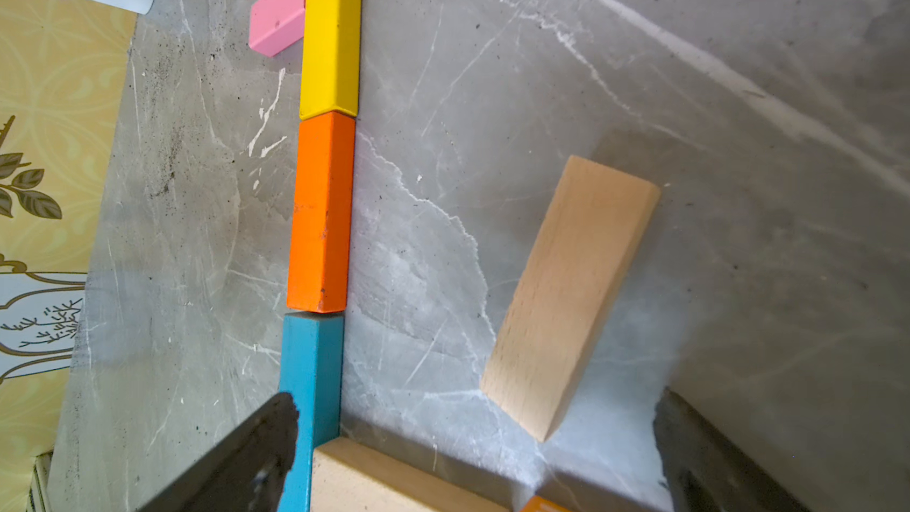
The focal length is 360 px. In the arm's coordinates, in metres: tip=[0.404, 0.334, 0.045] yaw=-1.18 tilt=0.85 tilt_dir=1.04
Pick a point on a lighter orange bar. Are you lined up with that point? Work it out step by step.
Lighter orange bar: pixel (321, 221)
Where the gripper would land if lowered vertically: (507, 392)
Error right in the image ≈ -0.097 m
Error up in the image ≈ 0.056 m
Image right, in the arm's axes = (cos(yaw), sin(yaw)) = (cos(-1.18), sin(-1.18)) = (0.381, -0.925)
Image up, in the arm's axes = (-sin(yaw), cos(yaw)) = (0.925, 0.381)
Move = error right · image right + error up · image up = -0.097 · (0.381, -0.925) + 0.056 · (0.925, 0.381) = (0.015, 0.111) m
Goal = tip + move = (0.404, 0.334) + (0.015, 0.111) = (0.419, 0.445) m
Distance to move = √(0.015² + 0.111²) = 0.112 m
Lined up (within 0.02 m)? 0.112 ≥ 0.02, so no
